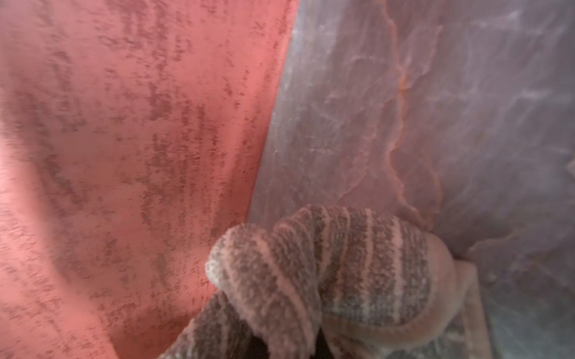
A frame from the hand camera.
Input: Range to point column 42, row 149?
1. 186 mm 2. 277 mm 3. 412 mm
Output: 1. 186 mm
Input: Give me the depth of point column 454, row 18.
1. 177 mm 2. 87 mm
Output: 2. 87 mm
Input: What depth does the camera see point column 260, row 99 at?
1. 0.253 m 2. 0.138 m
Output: 1. 0.253 m
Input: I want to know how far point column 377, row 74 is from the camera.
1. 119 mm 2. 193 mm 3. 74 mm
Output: 1. 119 mm
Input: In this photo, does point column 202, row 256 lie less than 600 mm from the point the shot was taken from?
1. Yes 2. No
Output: 1. Yes
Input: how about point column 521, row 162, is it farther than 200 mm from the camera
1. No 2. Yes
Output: 1. No
